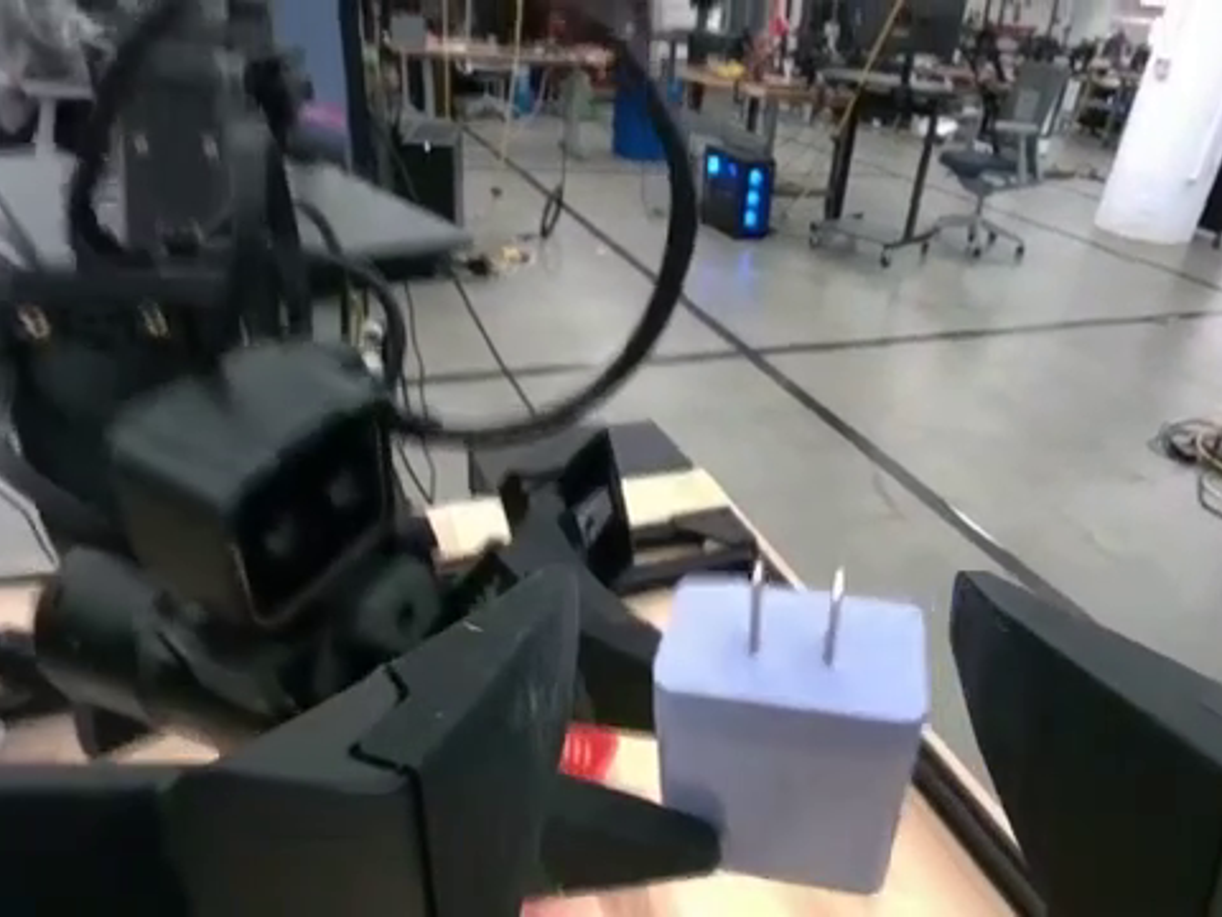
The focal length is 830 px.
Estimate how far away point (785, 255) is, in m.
4.762
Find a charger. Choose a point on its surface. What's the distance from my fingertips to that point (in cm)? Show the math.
Where the fingertips would meet: at (768, 606), depth ≈ 10.9 cm
Charger: at (790, 727), depth ≈ 13.5 cm
Ahead = object depth - fingertip depth = 13.5 - 10.9 = 2.6 cm
Right of the fingertips ≈ 0.6 cm
Down from the fingertips ≈ 2.4 cm
Straight-line distance = √(ahead² + right² + down²) = √(2.6² + 0.6² + 2.4²) = 3.6 cm
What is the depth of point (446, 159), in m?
3.615
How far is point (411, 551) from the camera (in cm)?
20.9
